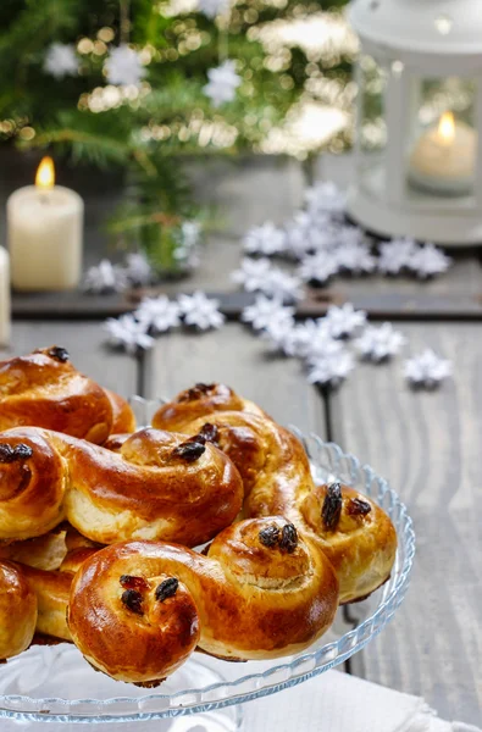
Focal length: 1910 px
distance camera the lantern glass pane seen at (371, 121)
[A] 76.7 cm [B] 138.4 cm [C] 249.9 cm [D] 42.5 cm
B
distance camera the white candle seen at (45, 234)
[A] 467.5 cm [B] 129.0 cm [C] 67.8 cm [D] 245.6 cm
B
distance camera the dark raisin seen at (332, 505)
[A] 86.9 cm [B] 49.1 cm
A
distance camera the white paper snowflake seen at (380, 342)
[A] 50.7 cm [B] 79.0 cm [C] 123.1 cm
C
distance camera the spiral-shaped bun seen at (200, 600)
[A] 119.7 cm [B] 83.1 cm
B
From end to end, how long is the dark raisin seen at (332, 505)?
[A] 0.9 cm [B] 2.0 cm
B
